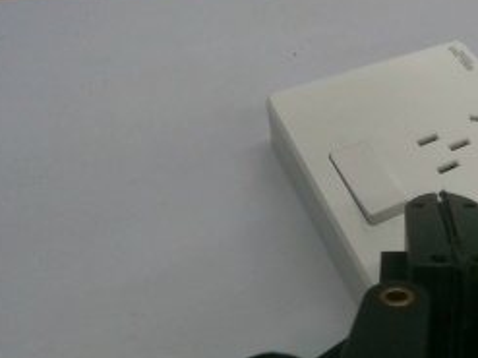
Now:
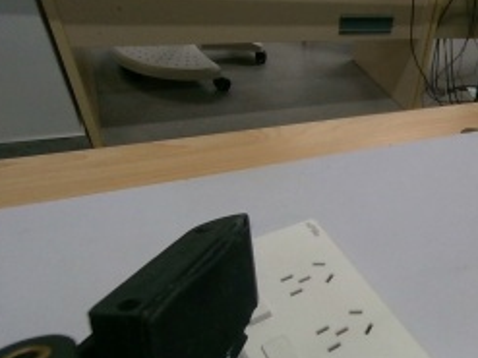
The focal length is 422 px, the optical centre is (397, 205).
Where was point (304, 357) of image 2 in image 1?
out of view
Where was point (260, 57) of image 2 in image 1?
out of view
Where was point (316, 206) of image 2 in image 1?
[448, 29]
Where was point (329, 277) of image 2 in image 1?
out of view
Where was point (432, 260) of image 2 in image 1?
out of view
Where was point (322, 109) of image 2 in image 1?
out of view
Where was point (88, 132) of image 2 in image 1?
out of view
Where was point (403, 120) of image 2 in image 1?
out of view
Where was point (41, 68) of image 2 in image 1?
out of view
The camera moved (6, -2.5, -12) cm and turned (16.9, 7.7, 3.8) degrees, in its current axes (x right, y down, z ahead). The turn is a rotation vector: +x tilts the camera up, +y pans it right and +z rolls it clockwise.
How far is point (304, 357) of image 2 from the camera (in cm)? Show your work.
In image 1: out of view, so can't triangulate
Estimated depth ≈ 22.6 cm
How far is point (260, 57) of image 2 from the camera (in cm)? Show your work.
In image 1: out of view, so can't triangulate
Estimated depth ≈ 190.1 cm
